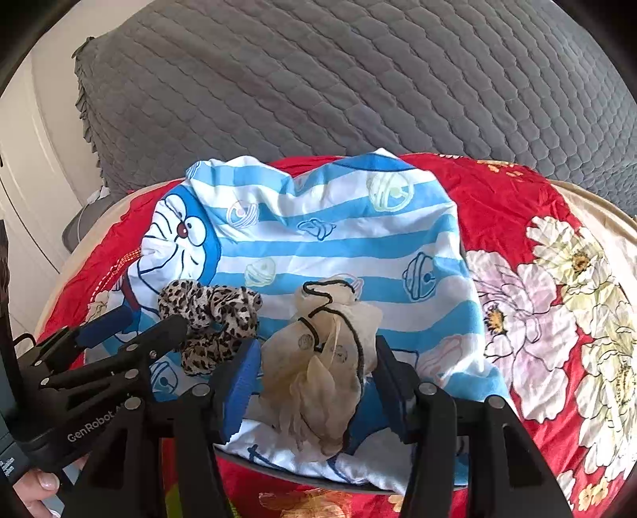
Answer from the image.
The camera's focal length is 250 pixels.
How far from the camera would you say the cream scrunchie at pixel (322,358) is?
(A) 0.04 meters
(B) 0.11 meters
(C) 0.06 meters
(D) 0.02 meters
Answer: B
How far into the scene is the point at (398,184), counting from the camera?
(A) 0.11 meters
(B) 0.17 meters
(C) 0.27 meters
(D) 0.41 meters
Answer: B
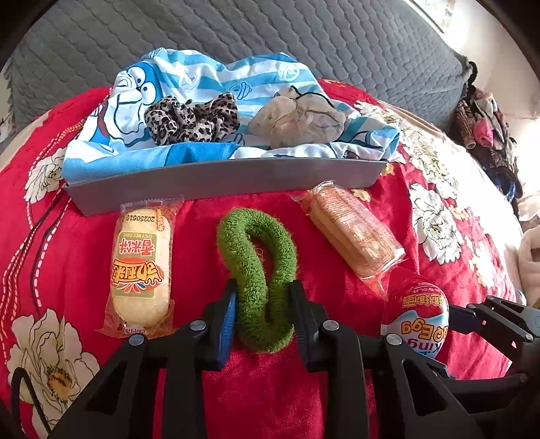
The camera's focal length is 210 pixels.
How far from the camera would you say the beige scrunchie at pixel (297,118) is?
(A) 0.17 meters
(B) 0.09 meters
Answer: A
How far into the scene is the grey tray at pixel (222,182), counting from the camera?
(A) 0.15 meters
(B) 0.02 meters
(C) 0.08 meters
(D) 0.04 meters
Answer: A
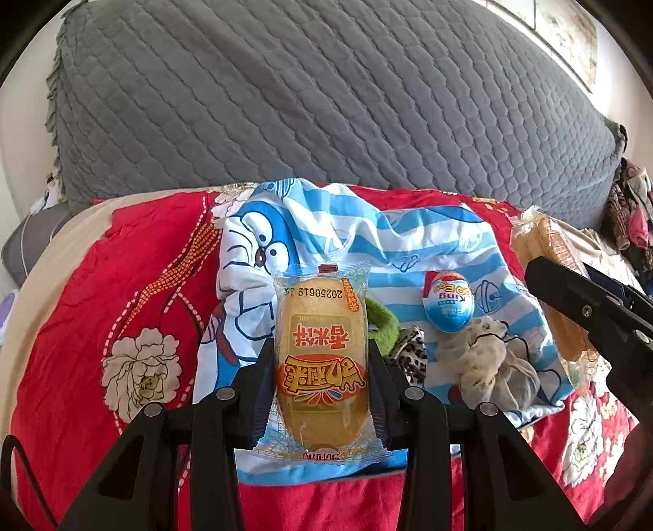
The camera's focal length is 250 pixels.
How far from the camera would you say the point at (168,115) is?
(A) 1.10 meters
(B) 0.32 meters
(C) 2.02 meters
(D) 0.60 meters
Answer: B
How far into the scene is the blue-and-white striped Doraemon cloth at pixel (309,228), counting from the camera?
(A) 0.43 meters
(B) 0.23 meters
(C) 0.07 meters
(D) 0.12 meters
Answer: B
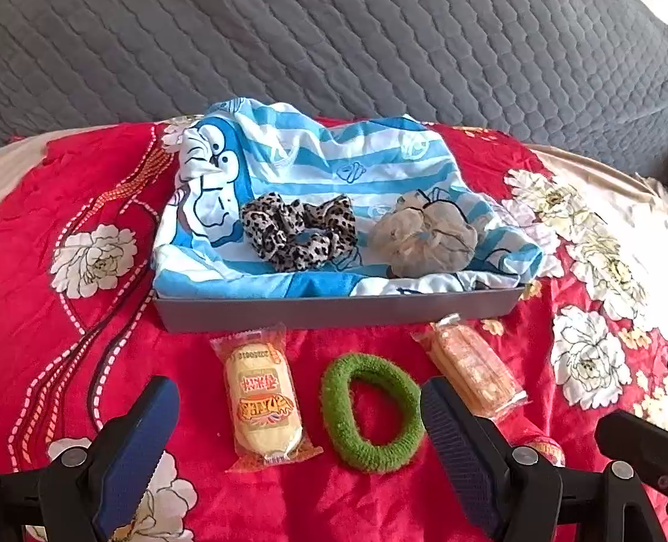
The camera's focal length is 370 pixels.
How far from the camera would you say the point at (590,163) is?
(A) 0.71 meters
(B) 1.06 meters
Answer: A
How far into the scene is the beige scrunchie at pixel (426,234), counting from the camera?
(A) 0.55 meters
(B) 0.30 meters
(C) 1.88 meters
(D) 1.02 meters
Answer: B
